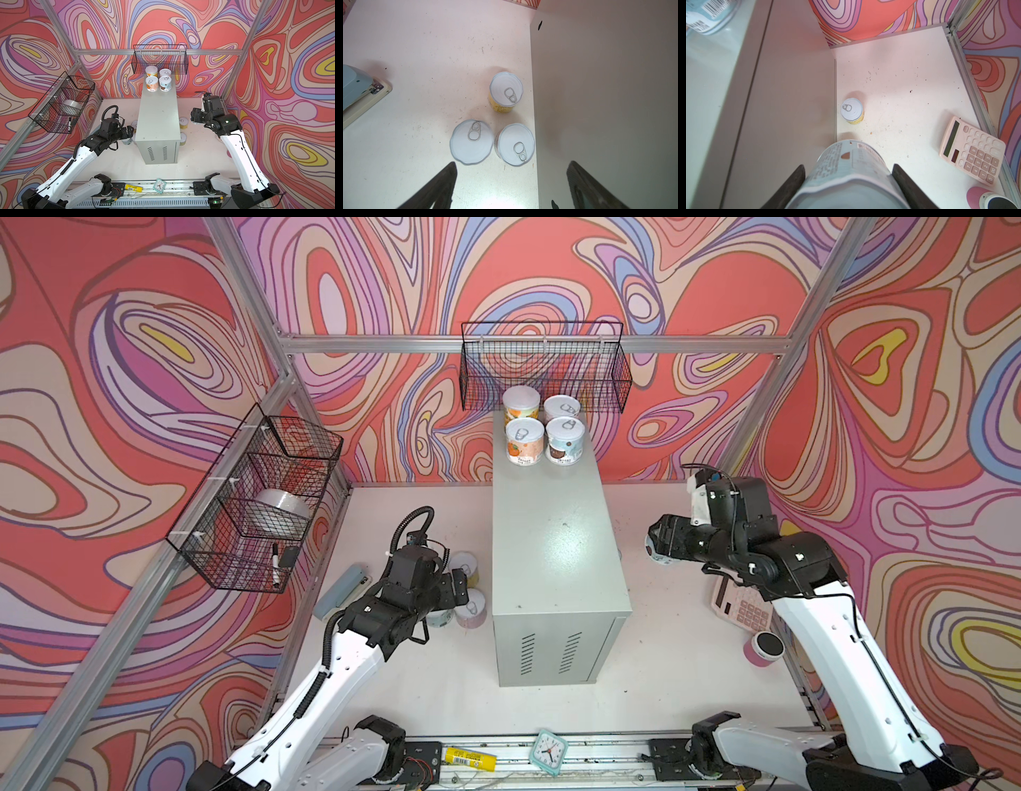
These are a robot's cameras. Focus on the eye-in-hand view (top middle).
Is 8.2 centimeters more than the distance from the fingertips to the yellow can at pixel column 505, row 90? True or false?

false

